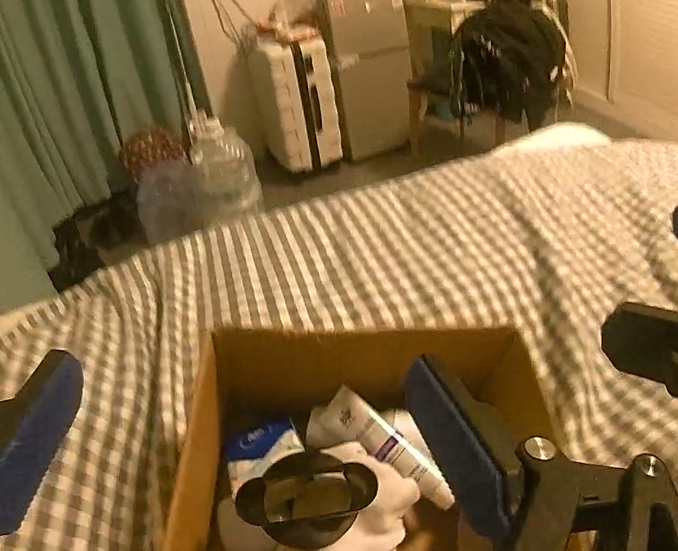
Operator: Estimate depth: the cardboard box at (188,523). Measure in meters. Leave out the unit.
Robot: 0.200
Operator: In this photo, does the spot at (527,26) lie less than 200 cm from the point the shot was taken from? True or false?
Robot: true
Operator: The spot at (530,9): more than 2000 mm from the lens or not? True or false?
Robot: false
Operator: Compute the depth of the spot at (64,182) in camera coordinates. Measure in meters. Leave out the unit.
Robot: 1.845
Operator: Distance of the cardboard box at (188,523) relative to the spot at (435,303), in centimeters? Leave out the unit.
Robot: 29.7
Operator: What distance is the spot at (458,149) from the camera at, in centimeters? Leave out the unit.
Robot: 192.3
